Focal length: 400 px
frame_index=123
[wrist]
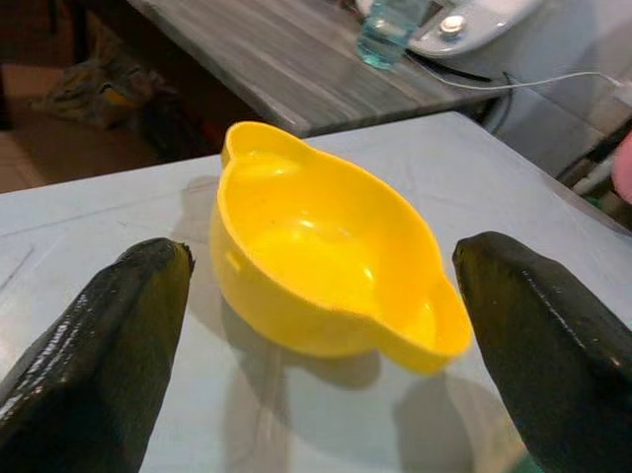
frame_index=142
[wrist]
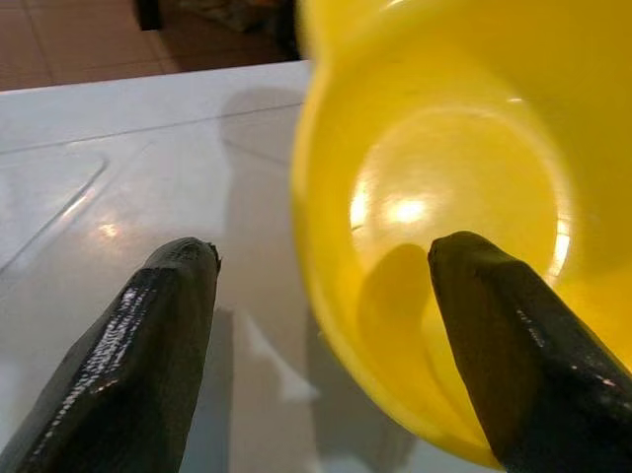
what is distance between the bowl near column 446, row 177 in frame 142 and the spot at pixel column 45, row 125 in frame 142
approximately 136 mm
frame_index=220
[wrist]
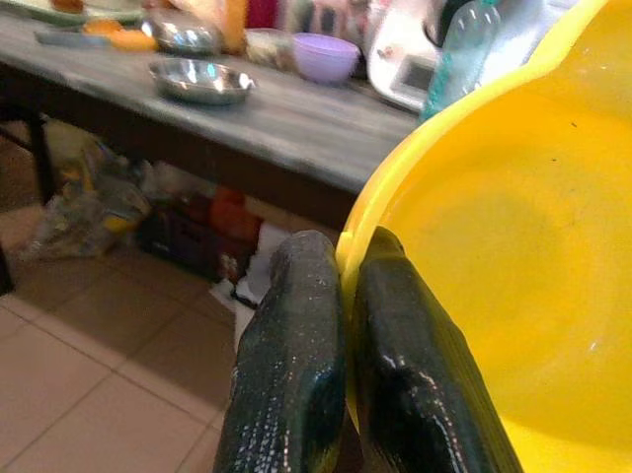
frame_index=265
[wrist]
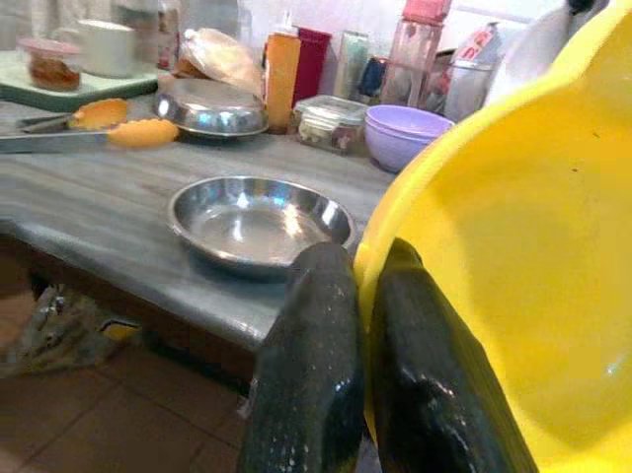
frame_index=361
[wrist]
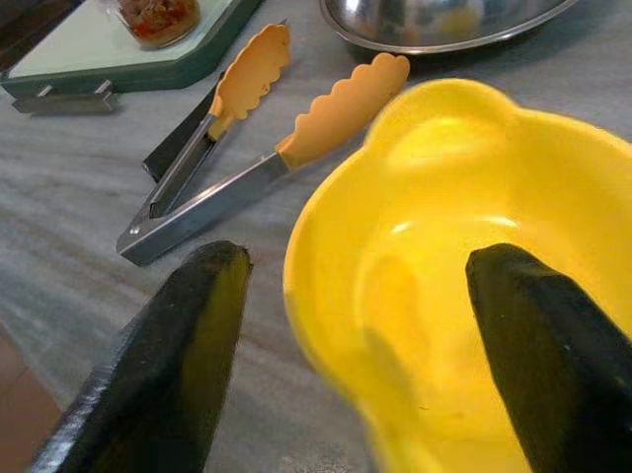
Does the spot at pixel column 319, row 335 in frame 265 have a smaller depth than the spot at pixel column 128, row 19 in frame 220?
yes
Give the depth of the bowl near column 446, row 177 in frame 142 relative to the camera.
approximately 126 mm
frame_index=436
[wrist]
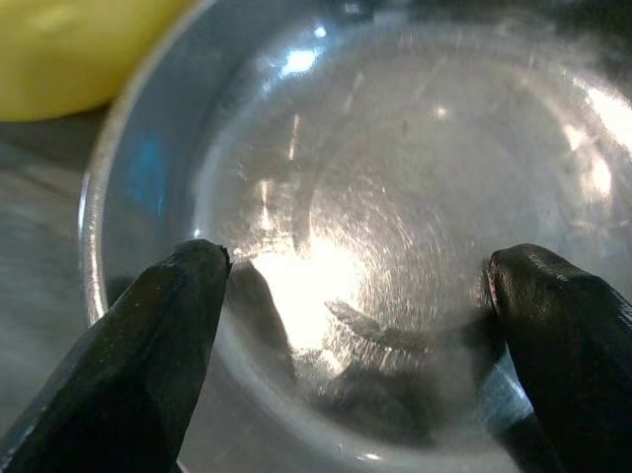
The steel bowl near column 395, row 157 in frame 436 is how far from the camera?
approximately 121 mm
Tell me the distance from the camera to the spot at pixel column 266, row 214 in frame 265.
approximately 408 mm
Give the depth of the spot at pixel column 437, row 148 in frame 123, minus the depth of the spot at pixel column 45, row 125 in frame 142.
319 mm
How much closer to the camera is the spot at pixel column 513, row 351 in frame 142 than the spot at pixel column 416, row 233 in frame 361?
103 mm
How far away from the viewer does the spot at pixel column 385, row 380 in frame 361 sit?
approximately 141 mm
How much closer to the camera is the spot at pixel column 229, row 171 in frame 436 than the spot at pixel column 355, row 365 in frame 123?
76 mm
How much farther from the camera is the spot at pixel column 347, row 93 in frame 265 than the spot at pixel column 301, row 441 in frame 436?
773 mm
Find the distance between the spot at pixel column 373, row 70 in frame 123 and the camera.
approximately 563 mm
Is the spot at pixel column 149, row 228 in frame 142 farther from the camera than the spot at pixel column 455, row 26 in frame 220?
no
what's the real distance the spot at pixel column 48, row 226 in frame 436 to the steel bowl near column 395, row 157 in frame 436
approximately 104 mm
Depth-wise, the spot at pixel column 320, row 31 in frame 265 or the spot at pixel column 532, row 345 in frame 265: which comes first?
the spot at pixel column 532, row 345 in frame 265
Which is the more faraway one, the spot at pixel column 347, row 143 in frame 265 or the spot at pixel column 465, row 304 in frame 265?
the spot at pixel column 347, row 143 in frame 265
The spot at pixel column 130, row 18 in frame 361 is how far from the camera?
approximately 319 mm
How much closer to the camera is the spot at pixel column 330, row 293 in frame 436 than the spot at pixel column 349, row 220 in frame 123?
133 mm
